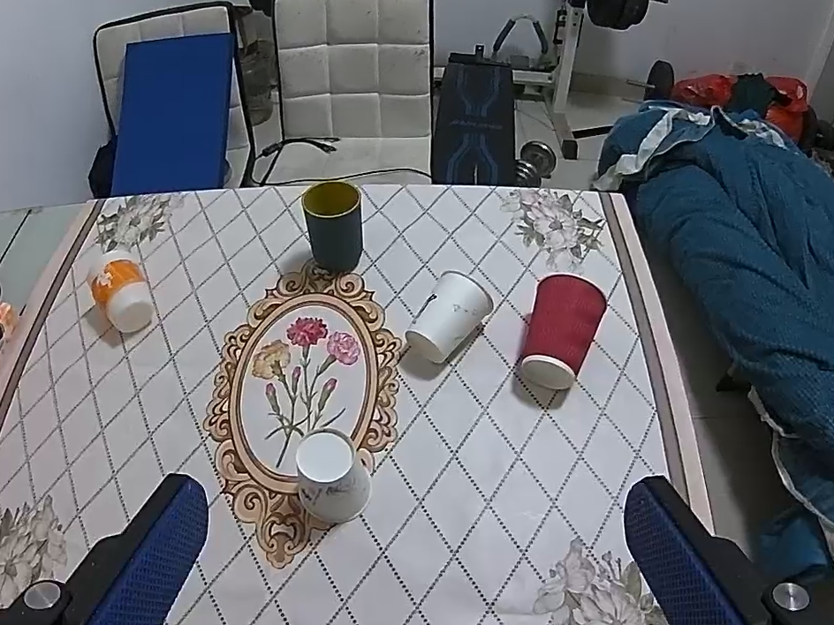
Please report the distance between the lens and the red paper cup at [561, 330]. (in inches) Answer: 23.9
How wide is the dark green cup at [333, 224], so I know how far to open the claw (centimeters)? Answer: 6.8
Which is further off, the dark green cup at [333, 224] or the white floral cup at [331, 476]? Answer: dark green cup
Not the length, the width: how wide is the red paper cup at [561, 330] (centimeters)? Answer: 7.8
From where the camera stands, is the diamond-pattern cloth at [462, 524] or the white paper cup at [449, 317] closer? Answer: diamond-pattern cloth
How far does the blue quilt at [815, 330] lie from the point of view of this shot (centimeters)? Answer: 110.9
